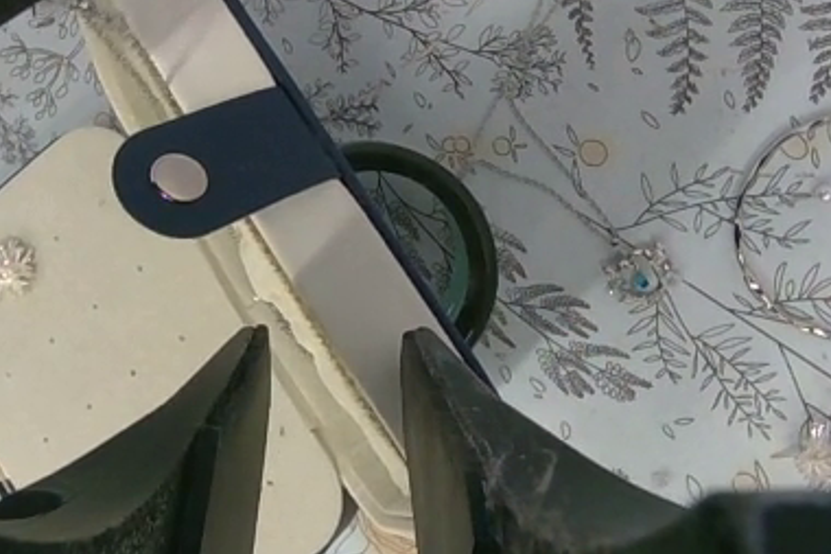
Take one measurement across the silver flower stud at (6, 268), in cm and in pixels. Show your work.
True span ≈ 1.8 cm
Edges: (2, 241), (11, 295)
Span in pixels = sqrt((11 - 2)^2 + (295 - 241)^2) = 55 px
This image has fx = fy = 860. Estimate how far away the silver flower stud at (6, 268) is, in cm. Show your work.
Depth = focal length * true span / span in pixels = 860 * 1.8 / 55 = 28.1 cm
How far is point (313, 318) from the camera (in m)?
0.154
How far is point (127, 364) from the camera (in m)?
0.271
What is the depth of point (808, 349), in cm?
24.4
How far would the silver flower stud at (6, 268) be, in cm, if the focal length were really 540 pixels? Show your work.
Depth = focal length * true span / span in pixels = 540 * 1.8 / 55 = 17.7 cm
